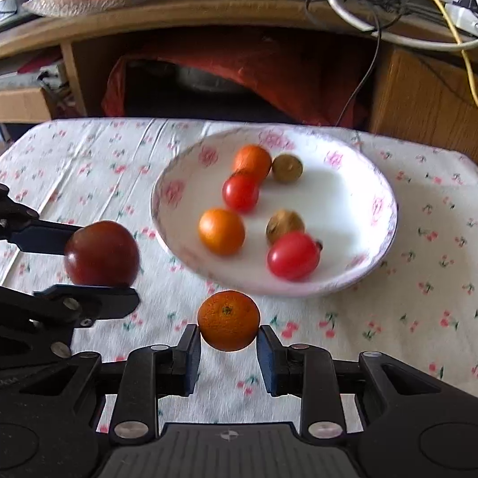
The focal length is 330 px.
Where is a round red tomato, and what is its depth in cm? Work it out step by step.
Pixel: (240, 191)
Endpoints: (222, 192), (258, 192)
Apparent span = 258 - 222 = 36 px
Actual span ≈ 2.8 cm
Distance = focal length * actual span / apparent span = 330 * 2.8 / 36 = 25.7 cm
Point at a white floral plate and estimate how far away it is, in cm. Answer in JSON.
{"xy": [346, 205], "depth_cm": 25.7}
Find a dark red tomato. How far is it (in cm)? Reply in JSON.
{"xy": [101, 253], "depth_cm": 15.0}
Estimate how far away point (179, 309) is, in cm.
21.7
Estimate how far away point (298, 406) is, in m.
0.173
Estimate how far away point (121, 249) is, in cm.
15.6
